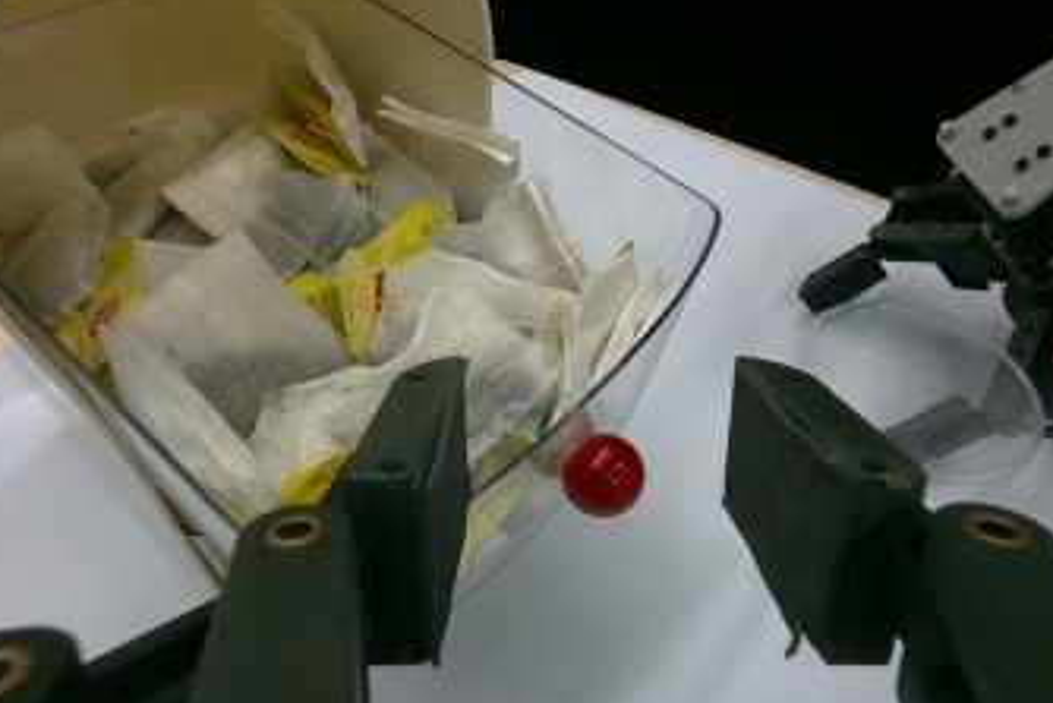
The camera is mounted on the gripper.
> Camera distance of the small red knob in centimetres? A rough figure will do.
approx. 14 cm
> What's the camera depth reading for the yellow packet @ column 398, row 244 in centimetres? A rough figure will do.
approx. 18 cm
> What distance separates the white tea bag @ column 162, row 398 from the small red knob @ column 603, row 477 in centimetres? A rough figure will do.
approx. 9 cm
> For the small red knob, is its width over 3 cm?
no
